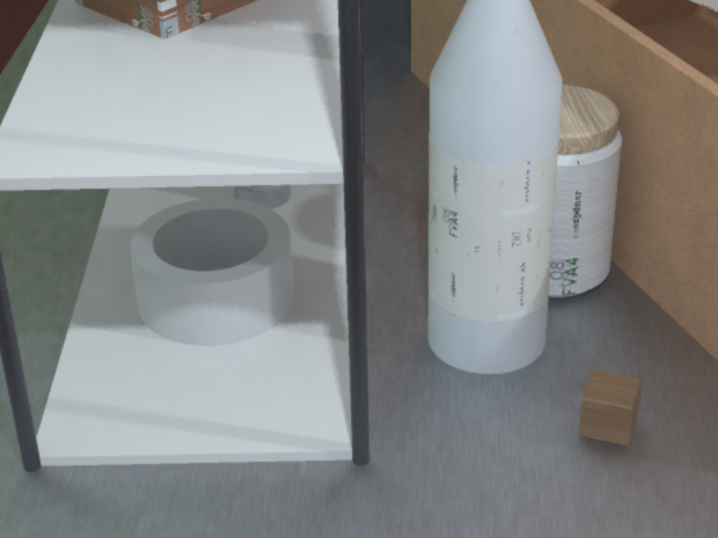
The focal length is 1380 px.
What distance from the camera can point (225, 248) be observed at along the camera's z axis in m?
0.947

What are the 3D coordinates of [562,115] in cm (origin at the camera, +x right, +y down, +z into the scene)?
(13.0, -9.9, 88.0)

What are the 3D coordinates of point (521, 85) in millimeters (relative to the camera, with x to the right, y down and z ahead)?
(90, -102, 758)

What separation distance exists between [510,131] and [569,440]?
0.612 ft

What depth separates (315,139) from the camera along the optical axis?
2.366ft

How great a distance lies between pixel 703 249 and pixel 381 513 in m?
0.266

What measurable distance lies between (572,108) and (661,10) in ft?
1.476

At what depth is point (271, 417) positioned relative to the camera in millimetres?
822

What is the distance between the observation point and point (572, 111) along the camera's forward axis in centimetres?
88.4

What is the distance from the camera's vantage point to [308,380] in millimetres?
850

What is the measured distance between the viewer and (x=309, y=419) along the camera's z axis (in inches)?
32.25

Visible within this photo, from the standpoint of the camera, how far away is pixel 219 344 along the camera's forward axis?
88.2 cm

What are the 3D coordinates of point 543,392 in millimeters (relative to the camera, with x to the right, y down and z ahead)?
(113, 76, 846)

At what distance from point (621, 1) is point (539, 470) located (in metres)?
0.616

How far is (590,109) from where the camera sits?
0.886 meters

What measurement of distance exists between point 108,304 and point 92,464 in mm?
152

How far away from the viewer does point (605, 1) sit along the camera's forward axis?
125.9cm
